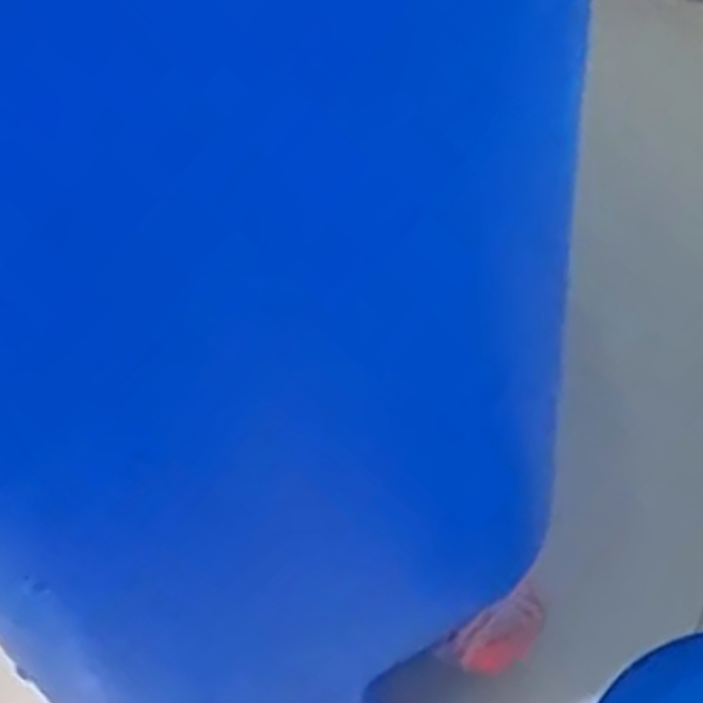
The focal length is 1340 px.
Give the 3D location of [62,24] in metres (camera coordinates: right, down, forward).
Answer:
(-0.043, -0.048, 0.208)

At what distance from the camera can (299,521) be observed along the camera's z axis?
352 mm

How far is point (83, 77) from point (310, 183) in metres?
0.056

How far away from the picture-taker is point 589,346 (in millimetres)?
624

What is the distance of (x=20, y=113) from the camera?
0.224 m

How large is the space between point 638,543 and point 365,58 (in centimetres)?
34.7

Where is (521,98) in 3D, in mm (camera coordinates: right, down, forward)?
(33, -49, 263)

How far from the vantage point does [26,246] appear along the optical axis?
25.6cm

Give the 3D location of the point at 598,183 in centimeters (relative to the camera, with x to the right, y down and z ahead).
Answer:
(12.4, -8.4, 67.6)

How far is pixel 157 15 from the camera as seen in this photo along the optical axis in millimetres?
212

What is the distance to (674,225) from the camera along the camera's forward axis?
0.649 meters

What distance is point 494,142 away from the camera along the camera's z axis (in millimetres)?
272

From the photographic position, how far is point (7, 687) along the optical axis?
1.707ft

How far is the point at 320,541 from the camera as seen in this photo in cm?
36.0

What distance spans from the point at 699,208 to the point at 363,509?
1.164 ft
